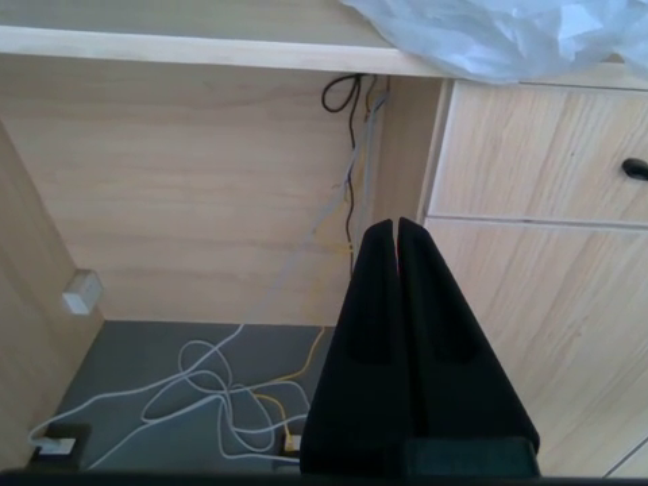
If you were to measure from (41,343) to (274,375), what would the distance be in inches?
20.25

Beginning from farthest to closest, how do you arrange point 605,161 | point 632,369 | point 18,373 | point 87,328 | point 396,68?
point 87,328
point 18,373
point 632,369
point 605,161
point 396,68

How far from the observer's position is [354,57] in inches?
12.54

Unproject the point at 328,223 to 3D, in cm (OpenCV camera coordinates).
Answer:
(1.4, -4.3, 102.5)

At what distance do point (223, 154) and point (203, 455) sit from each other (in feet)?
2.16

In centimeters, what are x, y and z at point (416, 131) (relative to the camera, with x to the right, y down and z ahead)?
(9.4, -11.1, 44.7)

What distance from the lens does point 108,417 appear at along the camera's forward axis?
1093mm

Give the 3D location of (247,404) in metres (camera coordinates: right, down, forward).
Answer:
(-0.178, 0.386, 1.099)

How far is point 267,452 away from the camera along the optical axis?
3.365ft

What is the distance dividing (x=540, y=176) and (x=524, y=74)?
13.2cm

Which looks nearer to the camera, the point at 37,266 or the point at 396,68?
the point at 396,68

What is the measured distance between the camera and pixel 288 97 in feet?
2.76

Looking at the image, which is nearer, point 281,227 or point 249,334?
point 281,227

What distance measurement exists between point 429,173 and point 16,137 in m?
0.87

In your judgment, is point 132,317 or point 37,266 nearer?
point 37,266

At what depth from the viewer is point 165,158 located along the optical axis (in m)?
0.94

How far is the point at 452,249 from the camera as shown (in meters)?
0.43

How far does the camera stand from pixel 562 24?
219mm

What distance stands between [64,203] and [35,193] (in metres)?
0.05

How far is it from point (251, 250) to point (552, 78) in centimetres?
84.8

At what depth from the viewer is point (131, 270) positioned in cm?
114.6

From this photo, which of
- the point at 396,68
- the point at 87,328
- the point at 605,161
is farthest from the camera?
the point at 87,328

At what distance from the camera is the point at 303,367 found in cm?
116.3
